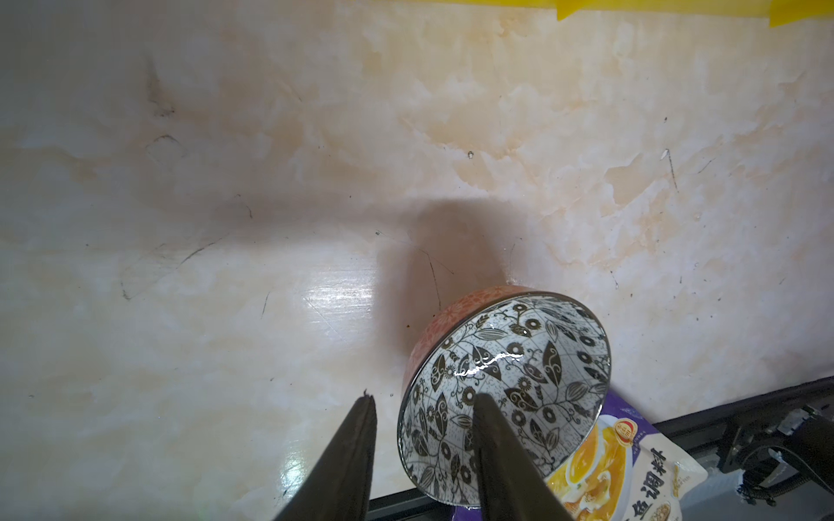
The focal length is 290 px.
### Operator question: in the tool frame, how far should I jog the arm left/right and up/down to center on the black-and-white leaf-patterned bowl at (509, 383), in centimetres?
5.9cm right; 7.0cm down

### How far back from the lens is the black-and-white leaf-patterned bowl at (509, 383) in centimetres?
19.0cm

